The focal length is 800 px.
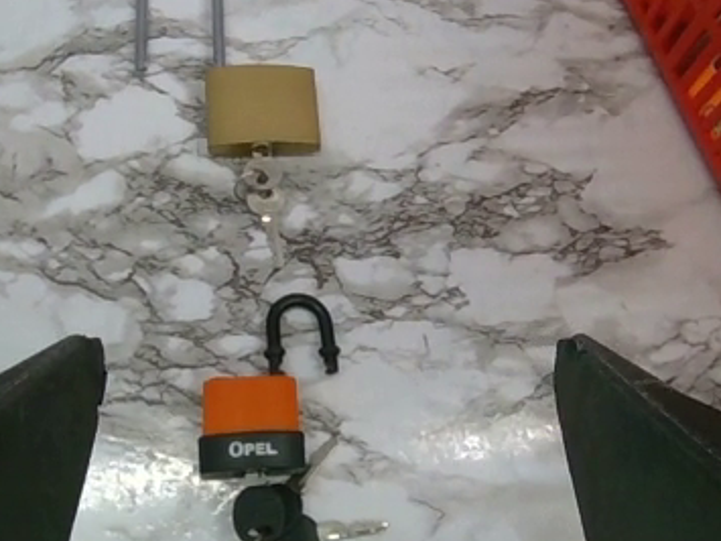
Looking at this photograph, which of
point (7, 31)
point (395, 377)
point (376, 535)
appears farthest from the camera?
point (7, 31)

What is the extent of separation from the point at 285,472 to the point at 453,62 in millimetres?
243

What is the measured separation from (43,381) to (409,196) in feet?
1.011

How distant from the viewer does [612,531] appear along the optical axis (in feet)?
0.390

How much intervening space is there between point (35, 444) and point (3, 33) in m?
0.354

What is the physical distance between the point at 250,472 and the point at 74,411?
219 mm

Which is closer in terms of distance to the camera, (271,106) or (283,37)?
(271,106)

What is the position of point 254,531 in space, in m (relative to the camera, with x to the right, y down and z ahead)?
(-0.045, 0.111, 0.342)

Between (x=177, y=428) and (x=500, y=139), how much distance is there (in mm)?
227

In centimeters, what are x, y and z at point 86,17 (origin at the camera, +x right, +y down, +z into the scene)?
(-14.6, -13.5, 42.1)

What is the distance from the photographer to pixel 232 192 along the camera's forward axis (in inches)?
15.82

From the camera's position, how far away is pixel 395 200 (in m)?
0.415

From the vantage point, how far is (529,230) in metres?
0.421

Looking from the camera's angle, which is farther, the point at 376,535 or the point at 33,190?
the point at 33,190

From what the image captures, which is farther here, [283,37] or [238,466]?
[283,37]

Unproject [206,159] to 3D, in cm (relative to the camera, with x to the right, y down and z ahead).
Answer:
(-7.9, -5.6, 40.5)

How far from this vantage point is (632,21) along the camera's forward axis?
1.558 ft

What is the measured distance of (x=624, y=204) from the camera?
17.15 inches

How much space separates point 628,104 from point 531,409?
0.190 meters

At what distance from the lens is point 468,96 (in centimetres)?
44.2

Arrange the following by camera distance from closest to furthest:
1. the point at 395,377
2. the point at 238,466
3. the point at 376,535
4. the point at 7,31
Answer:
1. the point at 238,466
2. the point at 376,535
3. the point at 395,377
4. the point at 7,31

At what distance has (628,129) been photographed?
0.452 metres

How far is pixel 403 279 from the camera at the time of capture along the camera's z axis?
40.2 centimetres
